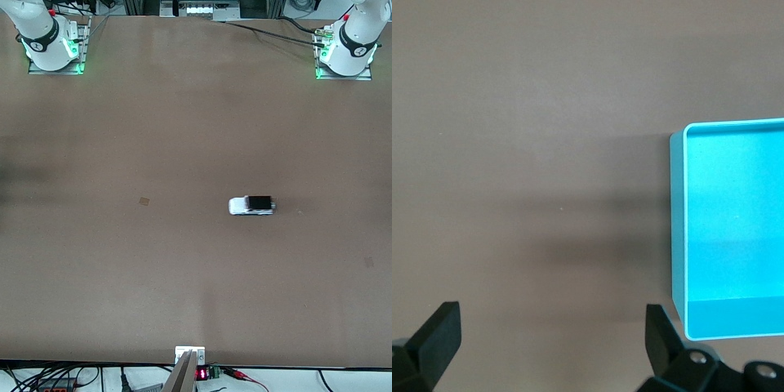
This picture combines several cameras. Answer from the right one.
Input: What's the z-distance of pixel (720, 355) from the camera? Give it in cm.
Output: 59.6 centimetres.
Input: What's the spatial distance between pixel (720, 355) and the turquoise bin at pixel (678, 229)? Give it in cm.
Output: 28.7 centimetres.
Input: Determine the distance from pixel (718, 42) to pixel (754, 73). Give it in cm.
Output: 7.8 centimetres.
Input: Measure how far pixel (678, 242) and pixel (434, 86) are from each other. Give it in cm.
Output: 46.8 centimetres.
